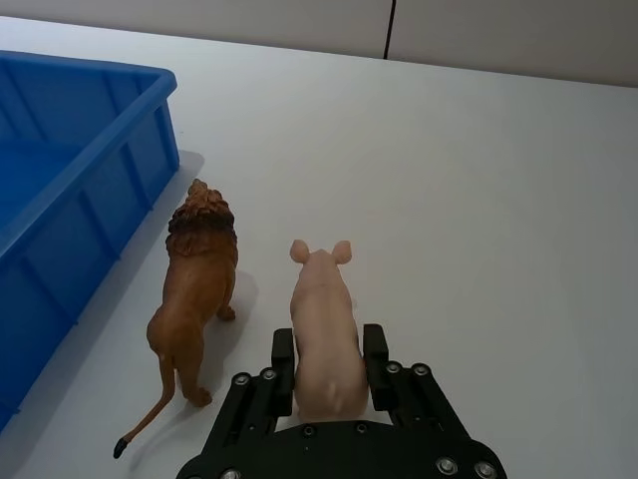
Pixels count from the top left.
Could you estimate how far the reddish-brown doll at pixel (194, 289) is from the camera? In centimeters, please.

17.0

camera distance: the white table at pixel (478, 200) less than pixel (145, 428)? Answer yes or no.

no

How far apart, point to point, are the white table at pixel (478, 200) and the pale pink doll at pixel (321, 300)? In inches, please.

7.4

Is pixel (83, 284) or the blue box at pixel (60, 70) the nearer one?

pixel (83, 284)

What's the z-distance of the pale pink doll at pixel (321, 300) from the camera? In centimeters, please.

16.8

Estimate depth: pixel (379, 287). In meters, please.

0.241

